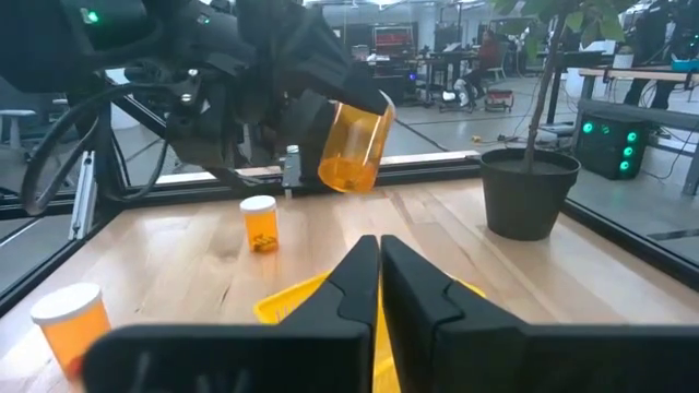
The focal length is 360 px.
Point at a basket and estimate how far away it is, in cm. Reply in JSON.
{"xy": [277, 306], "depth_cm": 29.2}
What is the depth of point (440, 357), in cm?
6.1
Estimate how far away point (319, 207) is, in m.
0.61
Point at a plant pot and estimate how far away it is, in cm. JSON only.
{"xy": [525, 195], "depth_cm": 43.6}
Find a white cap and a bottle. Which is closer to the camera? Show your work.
White cap: pixel (71, 300), depth ≈ 28.4 cm
Bottle: pixel (353, 152), depth ≈ 24.1 cm
Compare the depths: 24.1 < 28.4
Answer: bottle
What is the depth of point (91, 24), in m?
0.18
